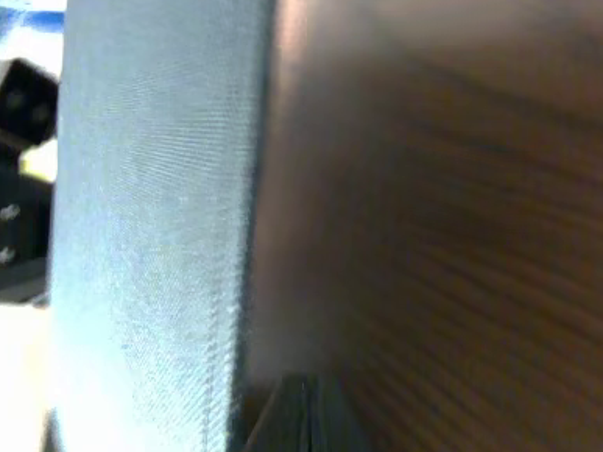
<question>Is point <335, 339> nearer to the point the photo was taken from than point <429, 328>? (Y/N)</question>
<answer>N.</answer>
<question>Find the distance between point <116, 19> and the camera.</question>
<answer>6.7 in.</answer>
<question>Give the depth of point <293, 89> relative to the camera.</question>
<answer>10.0 in.</answer>
